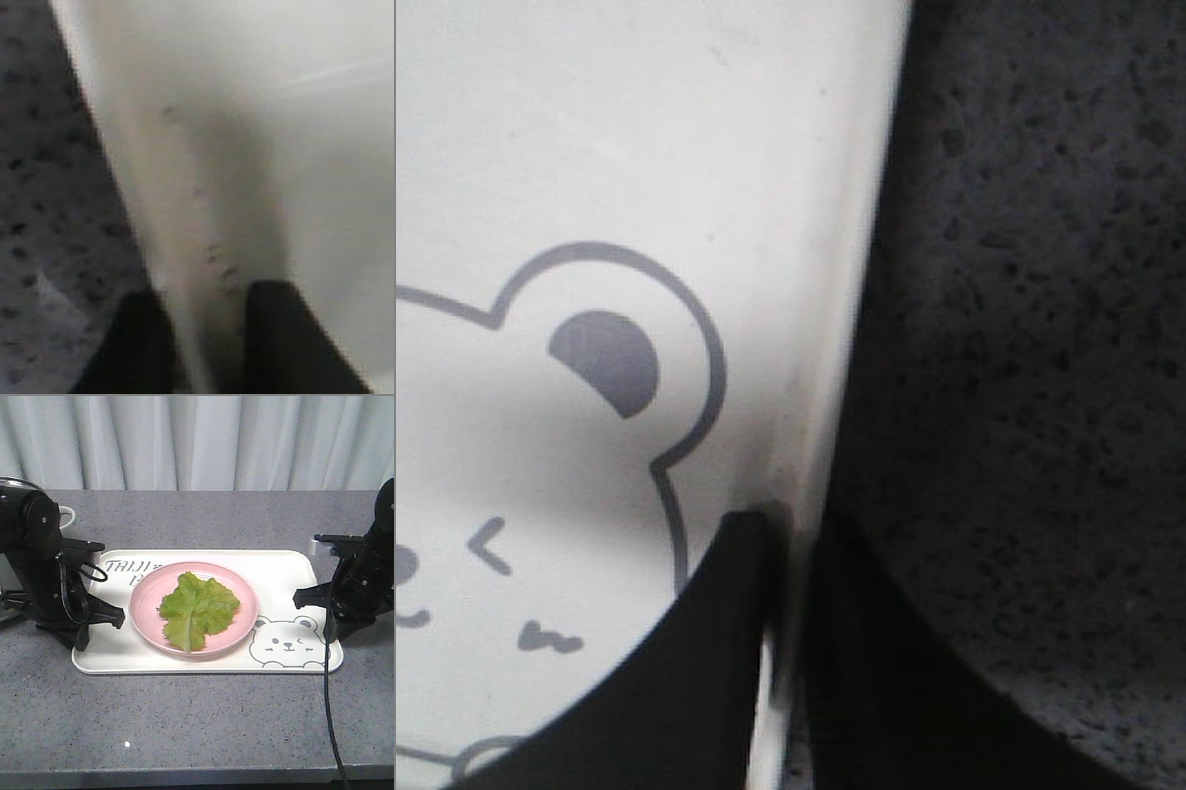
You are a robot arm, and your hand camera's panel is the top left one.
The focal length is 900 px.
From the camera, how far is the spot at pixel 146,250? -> I'd estimate 12 centimetres.
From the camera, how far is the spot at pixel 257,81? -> I'd estimate 8 centimetres.
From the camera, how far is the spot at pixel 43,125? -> I'd estimate 11 centimetres.
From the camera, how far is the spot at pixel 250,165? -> I'd estimate 12 centimetres.
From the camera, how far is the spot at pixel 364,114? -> I'd estimate 8 centimetres.
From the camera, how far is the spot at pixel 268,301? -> I'd estimate 11 centimetres.
